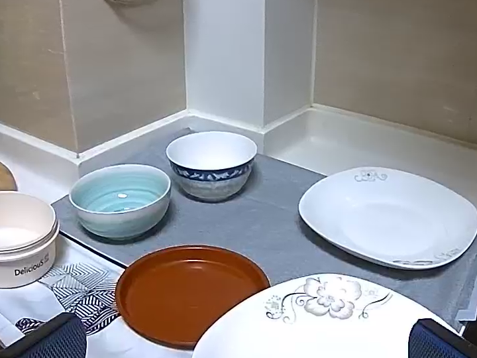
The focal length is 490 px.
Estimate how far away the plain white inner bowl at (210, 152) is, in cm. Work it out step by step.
Real size ≈ 12.2 cm
Edge pixels: (166, 150), (256, 150)
Size in the image = 256 - 166 = 90 px
Distance = focal length * real size / size in the image = 490 * 12.2 / 90 = 66.4 cm
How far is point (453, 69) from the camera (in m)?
0.663
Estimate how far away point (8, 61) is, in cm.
67.7
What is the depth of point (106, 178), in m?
0.621
